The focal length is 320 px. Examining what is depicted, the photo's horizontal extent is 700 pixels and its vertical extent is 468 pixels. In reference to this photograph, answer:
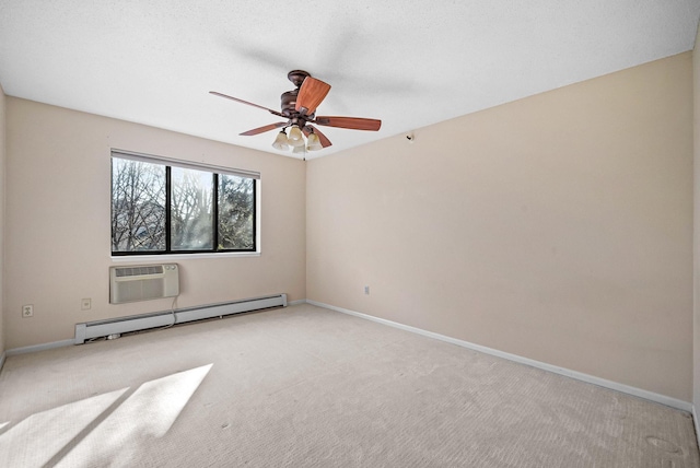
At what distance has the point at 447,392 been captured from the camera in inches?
90.7

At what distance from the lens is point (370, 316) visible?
4.20 meters

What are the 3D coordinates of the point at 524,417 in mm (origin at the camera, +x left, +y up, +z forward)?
(-1069, -1122, 1988)

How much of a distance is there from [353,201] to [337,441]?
3104mm

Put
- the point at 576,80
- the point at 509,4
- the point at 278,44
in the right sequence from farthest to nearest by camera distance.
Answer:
the point at 576,80
the point at 278,44
the point at 509,4

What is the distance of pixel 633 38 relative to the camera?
1998 millimetres

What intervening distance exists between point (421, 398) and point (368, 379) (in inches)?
17.5

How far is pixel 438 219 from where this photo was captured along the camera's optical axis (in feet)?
11.4

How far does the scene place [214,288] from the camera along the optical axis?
13.9ft

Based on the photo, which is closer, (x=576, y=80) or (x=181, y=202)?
(x=576, y=80)

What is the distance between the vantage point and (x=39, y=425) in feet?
6.10

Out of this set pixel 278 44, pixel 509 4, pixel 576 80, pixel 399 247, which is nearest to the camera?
pixel 509 4

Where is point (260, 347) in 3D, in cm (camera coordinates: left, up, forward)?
(88, -111, 319)

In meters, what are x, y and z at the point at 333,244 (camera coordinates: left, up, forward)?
(0.25, -0.15, 4.76)

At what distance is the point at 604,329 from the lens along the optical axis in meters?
2.42

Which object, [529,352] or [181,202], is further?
[181,202]

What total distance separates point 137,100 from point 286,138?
1522 mm

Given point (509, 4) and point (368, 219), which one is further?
point (368, 219)

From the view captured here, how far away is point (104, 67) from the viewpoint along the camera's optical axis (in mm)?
2393

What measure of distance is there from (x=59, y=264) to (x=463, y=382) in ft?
12.6

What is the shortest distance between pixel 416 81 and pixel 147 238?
3.43 meters

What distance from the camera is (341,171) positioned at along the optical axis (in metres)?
4.61

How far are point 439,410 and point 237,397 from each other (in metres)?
1.34
